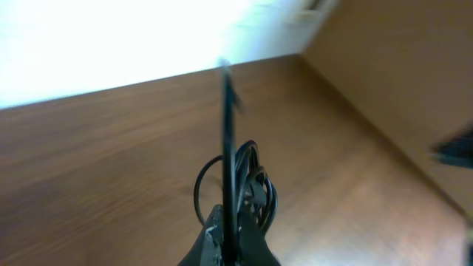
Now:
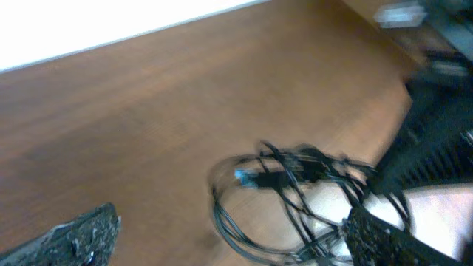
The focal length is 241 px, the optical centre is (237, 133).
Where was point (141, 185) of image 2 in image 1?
[105, 243]
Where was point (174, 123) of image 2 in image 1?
[148, 176]
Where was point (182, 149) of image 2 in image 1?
[154, 205]
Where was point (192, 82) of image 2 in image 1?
[171, 136]
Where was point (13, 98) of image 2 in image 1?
out of view
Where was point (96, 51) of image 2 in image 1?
[80, 99]
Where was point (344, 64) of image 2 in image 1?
[315, 127]
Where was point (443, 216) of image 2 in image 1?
out of view
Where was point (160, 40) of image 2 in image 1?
[144, 93]
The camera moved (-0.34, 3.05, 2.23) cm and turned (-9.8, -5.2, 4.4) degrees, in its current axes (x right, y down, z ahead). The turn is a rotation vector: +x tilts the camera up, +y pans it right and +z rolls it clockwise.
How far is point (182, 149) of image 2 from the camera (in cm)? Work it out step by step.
Same point in image 1: (154, 205)
Lens distortion: small
Without the rotation = (154, 205) rotated by (9.8, 5.2, -4.4) degrees = (184, 166)
Disparity in y = 166 - 149 = 17 px
Pixels from centre = 166 - 133 = 33 px
Depth = (focal length * move down - pixels from centre * move ahead) / disparity = (241 * 3.05 - 33 * 2.23) / 17 = (735.05 - 73.59) / 17 = 661.46 / 17 = 38.9 cm
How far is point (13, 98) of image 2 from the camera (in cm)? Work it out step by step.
Same point in image 1: out of view, so can't triangulate
Depth by eye: about 35.2 cm
